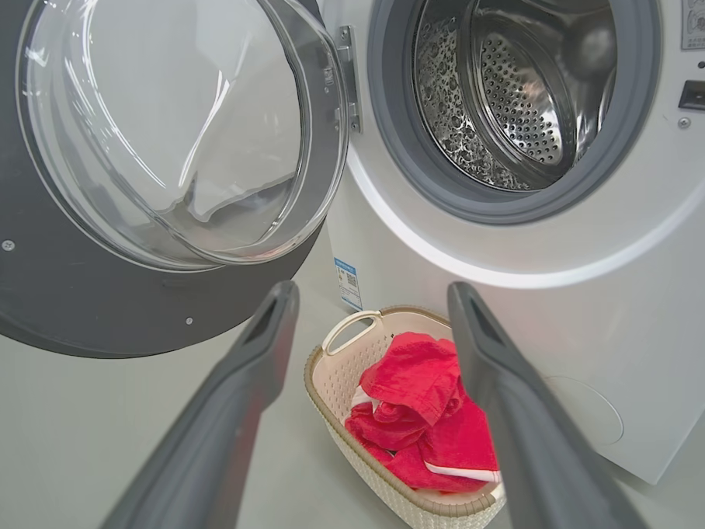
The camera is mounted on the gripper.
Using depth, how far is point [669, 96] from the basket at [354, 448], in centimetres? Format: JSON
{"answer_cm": 43.7}
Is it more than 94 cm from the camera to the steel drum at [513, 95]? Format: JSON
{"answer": false}
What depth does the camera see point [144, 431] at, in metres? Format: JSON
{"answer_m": 0.608}
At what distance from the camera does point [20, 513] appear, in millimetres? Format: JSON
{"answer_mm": 507}
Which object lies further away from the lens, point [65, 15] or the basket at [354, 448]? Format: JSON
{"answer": "basket at [354, 448]"}
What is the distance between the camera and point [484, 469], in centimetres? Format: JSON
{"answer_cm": 44.3}
